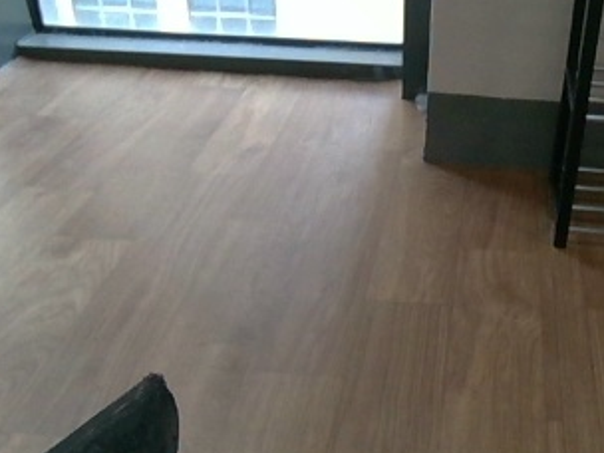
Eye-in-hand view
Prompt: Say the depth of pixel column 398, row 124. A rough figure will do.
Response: The depth of pixel column 398, row 124 is 137 cm.

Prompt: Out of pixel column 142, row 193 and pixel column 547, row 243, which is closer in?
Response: In the comparison between pixel column 142, row 193 and pixel column 547, row 243, the closer to the camera is pixel column 547, row 243.

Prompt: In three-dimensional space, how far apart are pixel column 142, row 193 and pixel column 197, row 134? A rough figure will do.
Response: The direct distance between pixel column 142, row 193 and pixel column 197, row 134 works out to 21 cm.

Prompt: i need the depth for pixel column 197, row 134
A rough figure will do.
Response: Along the camera's viewing axis, pixel column 197, row 134 is 138 cm out.

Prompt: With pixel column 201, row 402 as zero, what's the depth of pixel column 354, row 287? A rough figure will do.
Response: Compared with pixel column 201, row 402, pixel column 354, row 287 is farther from the lens by 15 cm.

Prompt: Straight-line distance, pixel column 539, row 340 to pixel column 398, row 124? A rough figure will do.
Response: The Euclidean distance from pixel column 539, row 340 to pixel column 398, row 124 measures 61 cm.

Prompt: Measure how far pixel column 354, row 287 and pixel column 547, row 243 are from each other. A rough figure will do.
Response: The Euclidean distance from pixel column 354, row 287 to pixel column 547, row 243 measures 27 cm.

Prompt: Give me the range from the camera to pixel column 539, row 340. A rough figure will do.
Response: In this image, the depth of pixel column 539, row 340 is roughly 85 cm.

